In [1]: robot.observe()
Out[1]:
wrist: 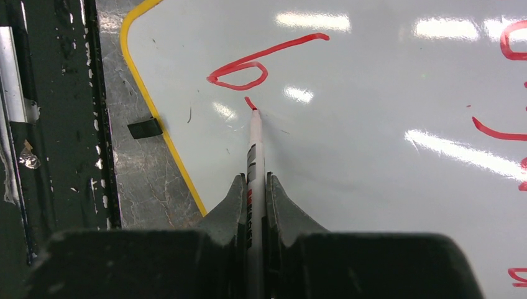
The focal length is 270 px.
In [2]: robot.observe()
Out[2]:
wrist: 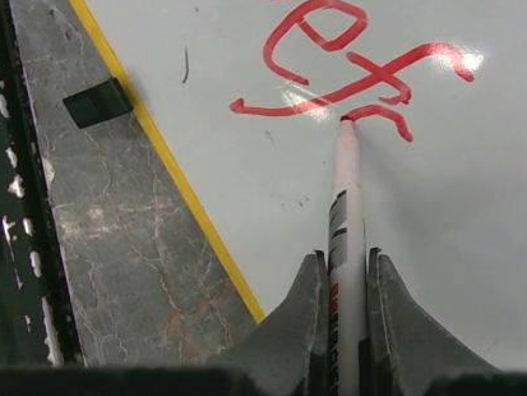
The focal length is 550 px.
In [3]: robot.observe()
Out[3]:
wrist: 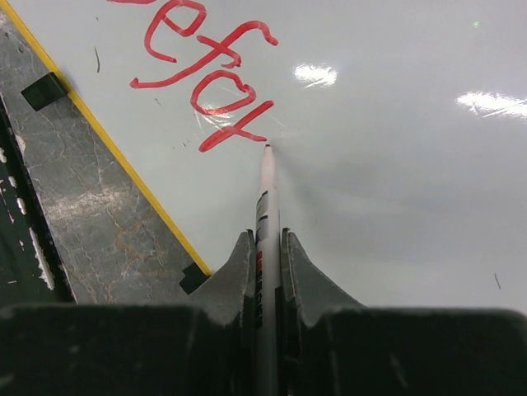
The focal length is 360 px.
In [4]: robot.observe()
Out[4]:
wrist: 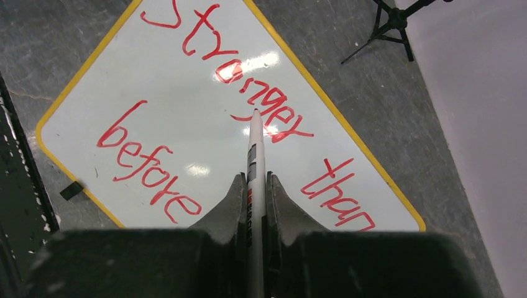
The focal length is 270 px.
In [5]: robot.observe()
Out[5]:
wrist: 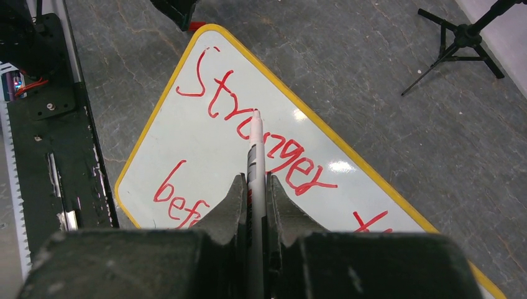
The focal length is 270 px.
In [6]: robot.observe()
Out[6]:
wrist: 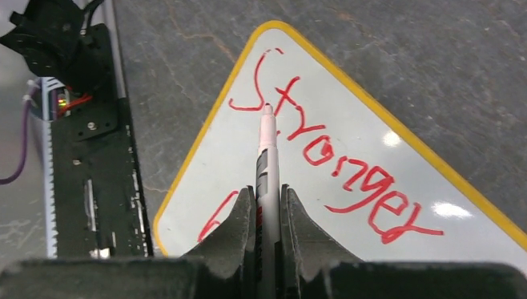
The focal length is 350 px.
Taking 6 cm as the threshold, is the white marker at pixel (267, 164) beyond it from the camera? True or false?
true
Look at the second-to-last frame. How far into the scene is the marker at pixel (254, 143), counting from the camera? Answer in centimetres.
about 15.6 cm
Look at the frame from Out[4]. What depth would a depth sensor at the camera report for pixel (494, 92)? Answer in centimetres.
about 50.2 cm
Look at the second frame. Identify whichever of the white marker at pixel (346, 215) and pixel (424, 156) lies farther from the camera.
pixel (424, 156)
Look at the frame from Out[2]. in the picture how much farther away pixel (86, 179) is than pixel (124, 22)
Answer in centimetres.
about 4.6 cm
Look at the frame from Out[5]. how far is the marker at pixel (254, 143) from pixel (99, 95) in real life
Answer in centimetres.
about 40.2 cm
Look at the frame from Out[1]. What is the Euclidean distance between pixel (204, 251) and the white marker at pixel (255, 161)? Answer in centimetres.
about 10.9 cm
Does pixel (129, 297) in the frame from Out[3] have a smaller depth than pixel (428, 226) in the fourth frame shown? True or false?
true
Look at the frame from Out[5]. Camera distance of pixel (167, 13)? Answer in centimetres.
about 42.1 cm
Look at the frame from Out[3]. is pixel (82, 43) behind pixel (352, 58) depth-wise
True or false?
true
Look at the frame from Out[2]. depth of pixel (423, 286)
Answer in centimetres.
about 19.3 cm
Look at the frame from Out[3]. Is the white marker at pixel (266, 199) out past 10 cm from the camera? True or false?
true
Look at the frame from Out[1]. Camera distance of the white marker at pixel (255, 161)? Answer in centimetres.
about 14.2 cm
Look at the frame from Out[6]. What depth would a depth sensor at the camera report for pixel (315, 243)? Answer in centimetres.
about 8.4 cm
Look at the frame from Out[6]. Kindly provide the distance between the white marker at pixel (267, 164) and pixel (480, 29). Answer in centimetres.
about 44.9 cm
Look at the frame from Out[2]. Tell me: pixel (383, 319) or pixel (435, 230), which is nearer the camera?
pixel (383, 319)
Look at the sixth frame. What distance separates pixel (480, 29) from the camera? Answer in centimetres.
about 45.1 cm
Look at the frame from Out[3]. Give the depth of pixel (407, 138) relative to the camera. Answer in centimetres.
about 15.9 cm
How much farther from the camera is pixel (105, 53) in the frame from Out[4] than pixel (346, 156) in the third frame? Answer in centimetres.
8.0 cm
